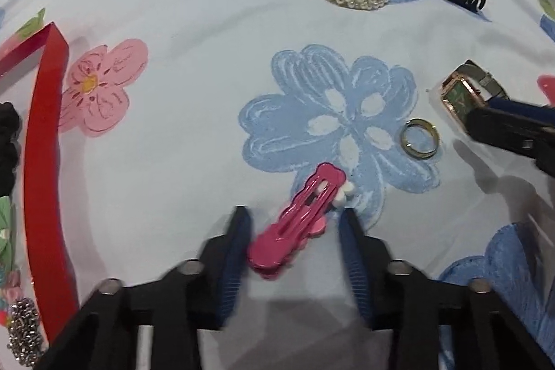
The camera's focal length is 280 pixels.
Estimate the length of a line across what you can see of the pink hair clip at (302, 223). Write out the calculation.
Real size ~ 2.0 cm
Edge pixels: (284, 208), (317, 237)
Apparent size = sqrt((317 - 284)**2 + (237 - 208)**2) = 44 px
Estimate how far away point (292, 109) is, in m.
0.148
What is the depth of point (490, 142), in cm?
11.8
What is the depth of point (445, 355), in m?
0.078
